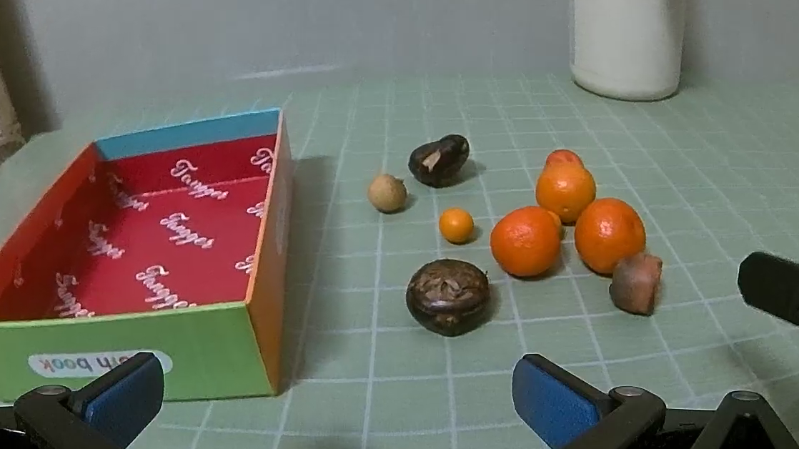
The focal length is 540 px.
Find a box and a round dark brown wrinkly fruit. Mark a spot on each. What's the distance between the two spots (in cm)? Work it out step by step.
Box: pixel (159, 240), depth ≈ 37.3 cm
Round dark brown wrinkly fruit: pixel (449, 292), depth ≈ 25.6 cm
Difference across the image ≈ 18.5 cm
Depth difference = 37.3 - 25.6 = 11.7 cm
Total distance = sqrt(difference across the image^2 + depth difference^2) = sqrt(18.5^2 + 11.7^2) = 21.9 cm
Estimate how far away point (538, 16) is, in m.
0.574
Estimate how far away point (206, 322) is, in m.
0.214
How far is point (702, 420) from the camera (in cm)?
7.9
